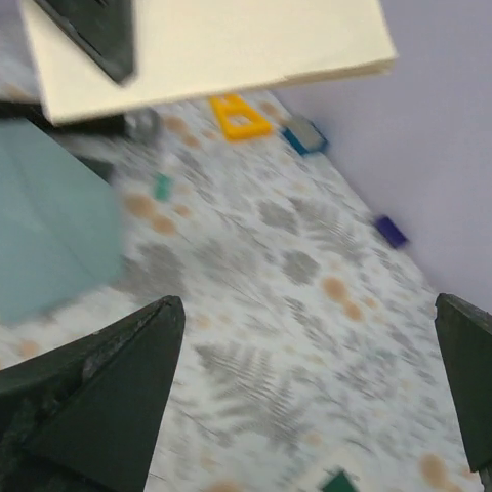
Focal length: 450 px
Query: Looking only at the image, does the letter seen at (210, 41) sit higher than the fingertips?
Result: Yes.
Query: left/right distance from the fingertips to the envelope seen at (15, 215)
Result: Roughly 31.0 cm to the left.
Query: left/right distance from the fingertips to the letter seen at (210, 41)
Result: Roughly 5.2 cm to the left.
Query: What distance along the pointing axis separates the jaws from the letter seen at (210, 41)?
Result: 15.2 cm.
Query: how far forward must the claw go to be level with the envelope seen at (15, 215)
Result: Approx. 24.3 cm.
